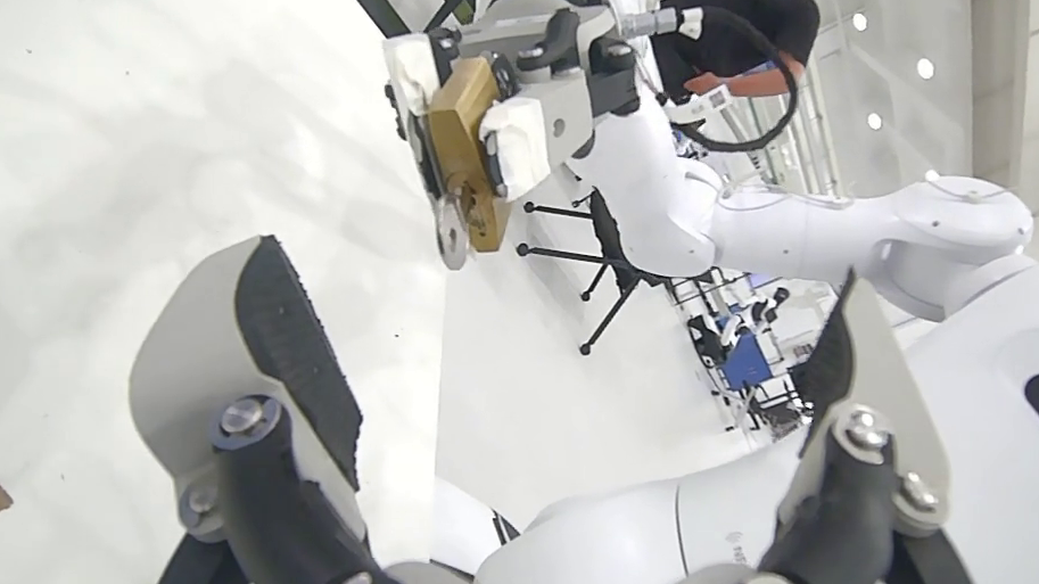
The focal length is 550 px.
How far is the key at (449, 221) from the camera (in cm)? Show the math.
Actual span ≈ 2.0 cm
Endpoints: (446, 195), (457, 270)
Span in pixels = sqrt((457 - 446)^2 + (270 - 195)^2) = 76 px
Depth = focal length * actual span / span in pixels = 550 * 2.0 / 76 = 14.5 cm
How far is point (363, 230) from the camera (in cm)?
44.1
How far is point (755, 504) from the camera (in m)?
0.399
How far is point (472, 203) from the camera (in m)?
0.144
